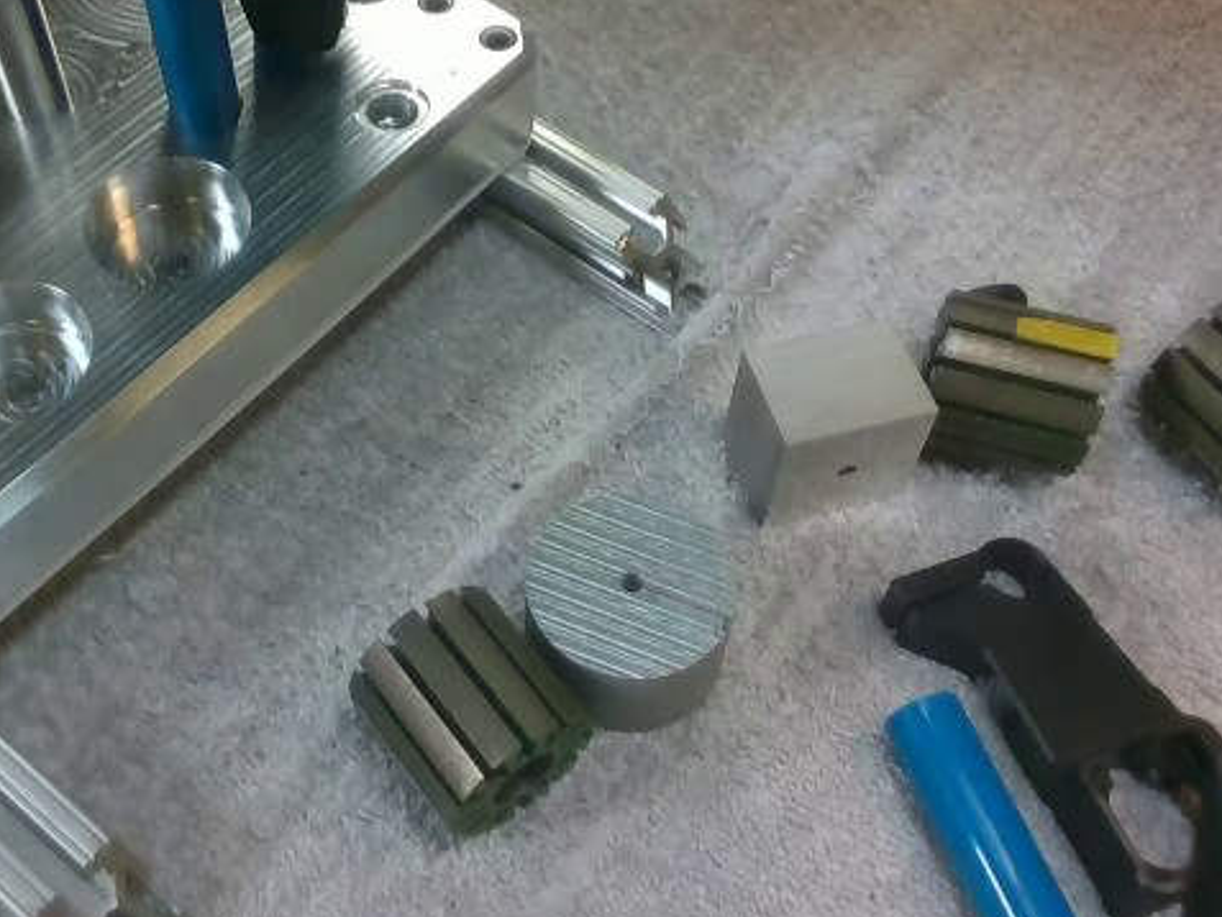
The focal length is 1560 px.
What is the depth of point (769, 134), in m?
0.462
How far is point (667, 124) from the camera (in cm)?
46.4
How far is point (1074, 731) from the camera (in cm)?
34.4
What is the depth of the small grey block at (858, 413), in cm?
38.4
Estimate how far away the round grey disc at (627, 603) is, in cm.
35.6
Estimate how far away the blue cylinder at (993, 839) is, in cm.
32.3
